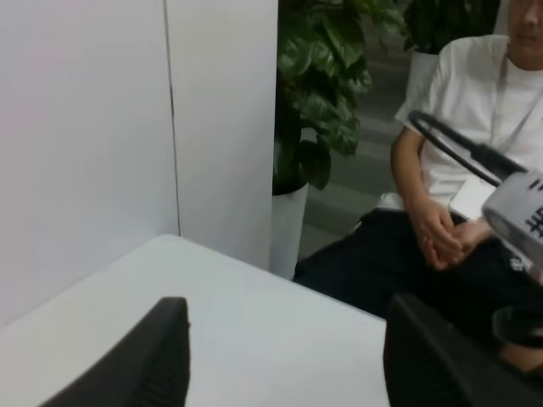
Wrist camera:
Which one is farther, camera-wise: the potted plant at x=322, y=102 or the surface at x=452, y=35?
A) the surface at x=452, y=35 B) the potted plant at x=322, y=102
A
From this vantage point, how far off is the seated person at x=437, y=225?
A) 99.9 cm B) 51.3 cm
A
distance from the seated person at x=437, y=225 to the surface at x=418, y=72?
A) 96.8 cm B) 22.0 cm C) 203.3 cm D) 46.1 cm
C
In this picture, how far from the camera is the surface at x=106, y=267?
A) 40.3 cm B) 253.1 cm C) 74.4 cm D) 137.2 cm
C
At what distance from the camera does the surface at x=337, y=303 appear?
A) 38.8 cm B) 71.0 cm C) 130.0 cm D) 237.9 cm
B
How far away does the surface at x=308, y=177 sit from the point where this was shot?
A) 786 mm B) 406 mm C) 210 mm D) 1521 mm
D
